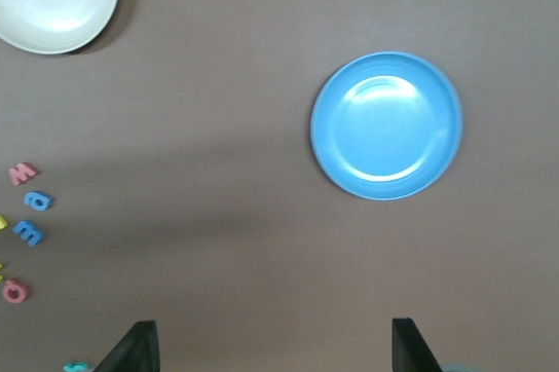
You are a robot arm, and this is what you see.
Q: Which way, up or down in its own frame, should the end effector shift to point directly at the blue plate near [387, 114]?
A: Up.
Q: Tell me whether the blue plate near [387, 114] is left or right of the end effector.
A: Right.
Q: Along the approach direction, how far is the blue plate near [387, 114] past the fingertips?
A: 39.3 centimetres.
